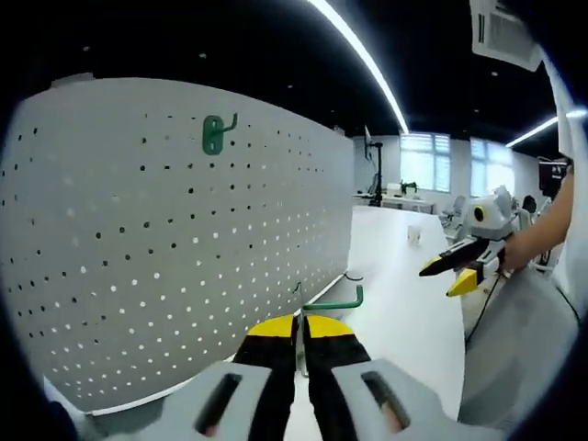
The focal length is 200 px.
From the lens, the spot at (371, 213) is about 1.53 m away.
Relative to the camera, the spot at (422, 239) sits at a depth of 0.84 m.
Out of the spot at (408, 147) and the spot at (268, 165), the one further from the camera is the spot at (408, 147).
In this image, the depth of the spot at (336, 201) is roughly 0.43 m.
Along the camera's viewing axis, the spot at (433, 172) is 4.49 m out.
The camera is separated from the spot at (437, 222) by 1.23 m.
